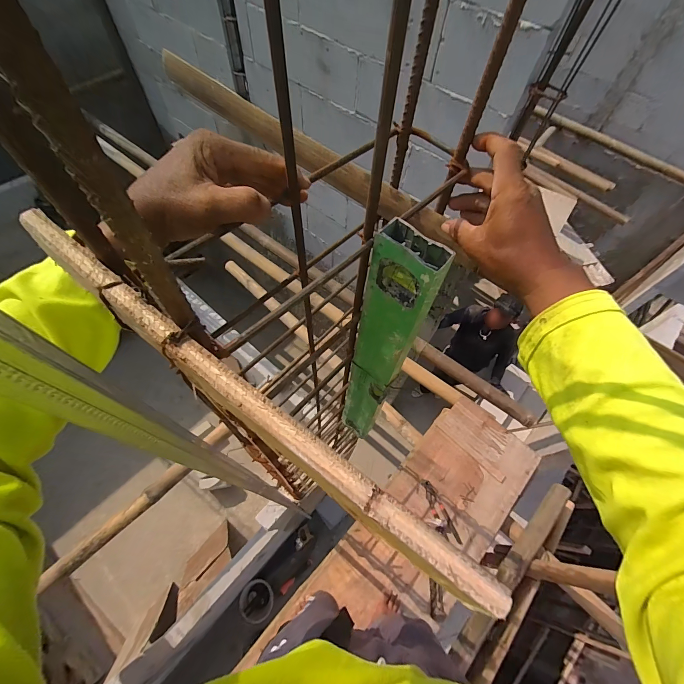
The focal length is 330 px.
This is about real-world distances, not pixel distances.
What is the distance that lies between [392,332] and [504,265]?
0.117 m

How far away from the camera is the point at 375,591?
113.4cm

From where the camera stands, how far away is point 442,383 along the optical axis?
5.083 feet

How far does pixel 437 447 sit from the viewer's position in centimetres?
137.9

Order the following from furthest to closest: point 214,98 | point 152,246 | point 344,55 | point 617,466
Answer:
point 344,55, point 214,98, point 617,466, point 152,246

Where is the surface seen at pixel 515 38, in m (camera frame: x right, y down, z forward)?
(0.464, -0.812, 0.893)

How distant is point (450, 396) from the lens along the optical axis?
5.018ft

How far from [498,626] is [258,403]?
154.7 cm

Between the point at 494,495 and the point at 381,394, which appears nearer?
the point at 381,394

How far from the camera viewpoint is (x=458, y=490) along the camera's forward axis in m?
1.302

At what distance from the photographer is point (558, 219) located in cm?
228.9

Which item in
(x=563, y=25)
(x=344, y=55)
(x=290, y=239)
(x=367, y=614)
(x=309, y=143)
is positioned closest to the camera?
(x=309, y=143)

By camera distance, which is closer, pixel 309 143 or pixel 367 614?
pixel 309 143

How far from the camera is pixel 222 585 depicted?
5.682 feet

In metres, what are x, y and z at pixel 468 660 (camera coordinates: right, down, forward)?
(0.414, 1.038, 1.089)

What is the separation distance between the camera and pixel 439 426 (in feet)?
4.642

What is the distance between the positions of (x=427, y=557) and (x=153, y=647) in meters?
2.219

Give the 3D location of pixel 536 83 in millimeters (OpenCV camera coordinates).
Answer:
(563, -749, 968)

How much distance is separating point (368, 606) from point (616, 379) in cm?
123.2

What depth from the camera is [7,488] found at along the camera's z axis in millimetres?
209

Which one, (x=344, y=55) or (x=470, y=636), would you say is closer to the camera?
(x=470, y=636)

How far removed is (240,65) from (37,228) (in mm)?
1955

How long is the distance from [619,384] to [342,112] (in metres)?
1.628
